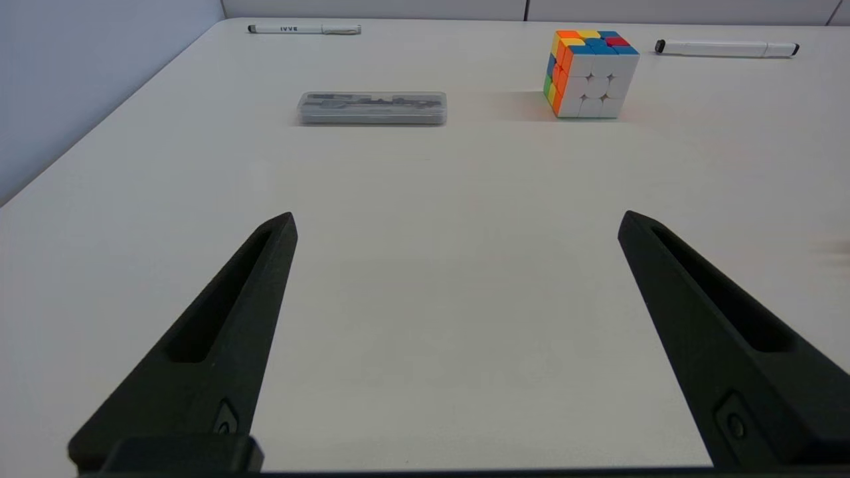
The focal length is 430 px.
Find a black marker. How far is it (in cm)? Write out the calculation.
Pixel: (726, 48)
Edge pixels: (655, 47), (797, 51)
Apparent size = sqrt((797 - 655)^2 + (51 - 47)^2) = 142 px
True size: about 15.7 cm
Distance from the camera = focal length * true size / apparent size = 430 * 15.7 / 142 = 47.5 cm
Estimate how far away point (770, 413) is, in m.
0.07
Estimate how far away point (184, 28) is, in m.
0.49
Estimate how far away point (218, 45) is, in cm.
50.9
